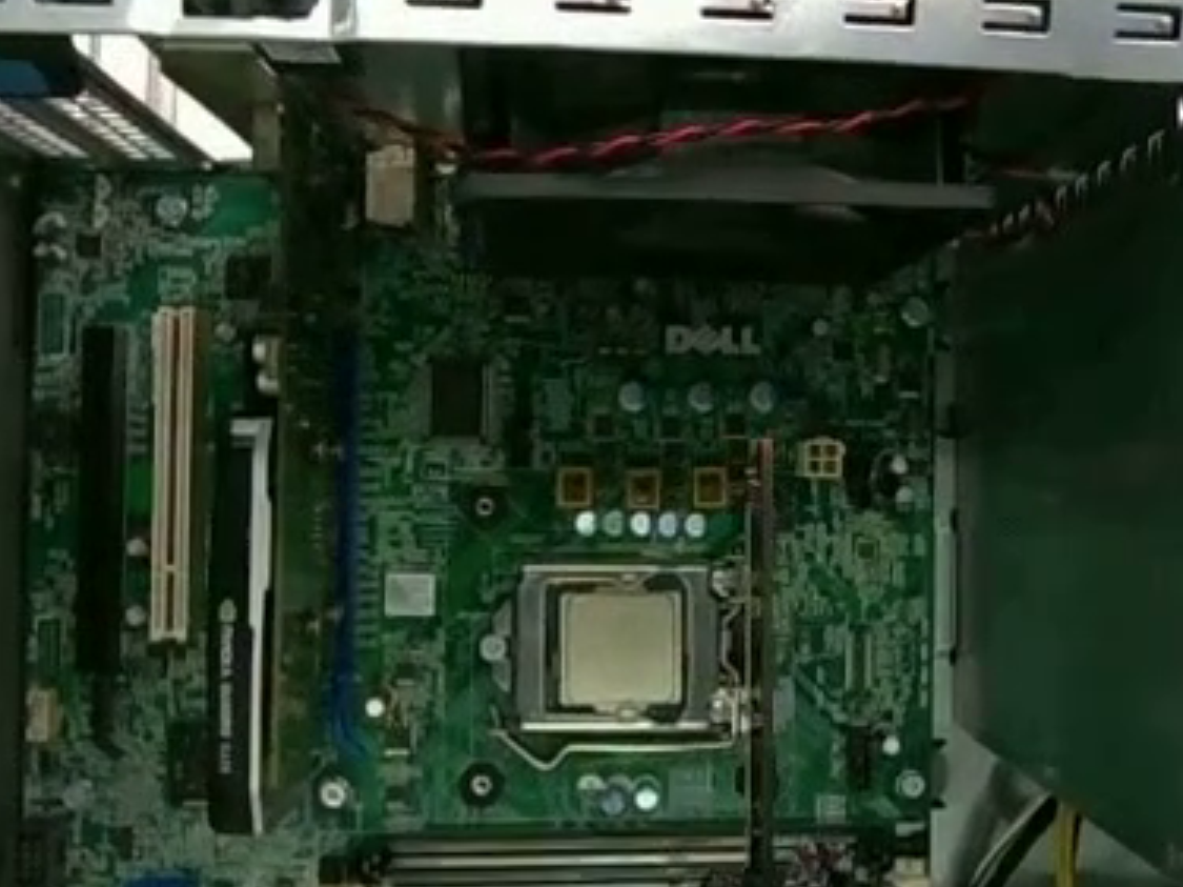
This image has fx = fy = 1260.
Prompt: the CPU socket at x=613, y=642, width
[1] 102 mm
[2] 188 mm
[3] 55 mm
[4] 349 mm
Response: 3

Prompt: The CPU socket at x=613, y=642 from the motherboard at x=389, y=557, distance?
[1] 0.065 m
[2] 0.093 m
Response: 1

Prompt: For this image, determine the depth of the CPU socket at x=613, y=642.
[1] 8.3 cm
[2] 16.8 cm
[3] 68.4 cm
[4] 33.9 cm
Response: 4

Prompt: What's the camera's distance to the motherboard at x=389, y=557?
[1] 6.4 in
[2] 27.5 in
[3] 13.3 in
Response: 3

